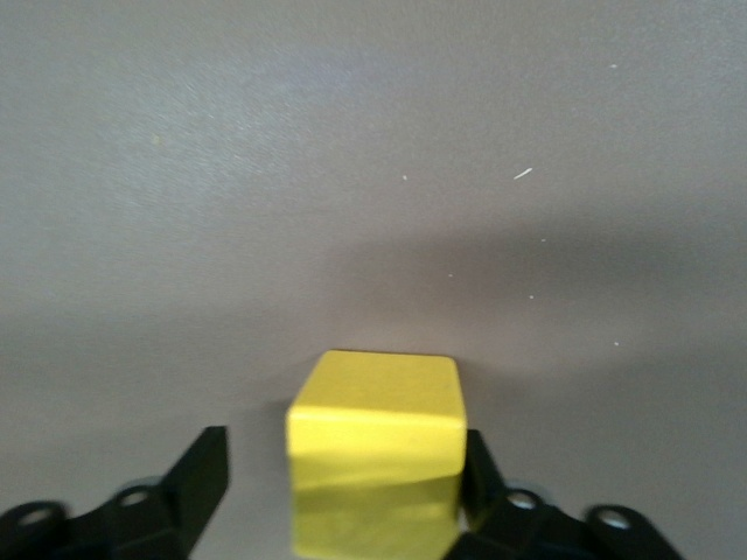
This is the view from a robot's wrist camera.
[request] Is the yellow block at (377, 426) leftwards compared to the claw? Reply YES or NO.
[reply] NO
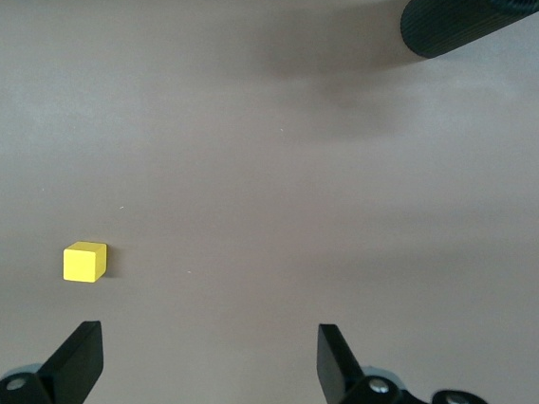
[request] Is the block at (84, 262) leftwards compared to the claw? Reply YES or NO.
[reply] YES
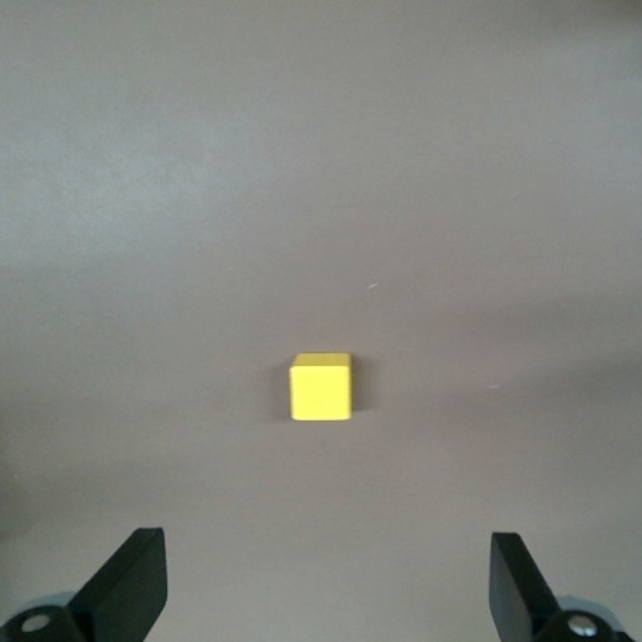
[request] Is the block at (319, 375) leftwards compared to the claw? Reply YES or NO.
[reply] YES
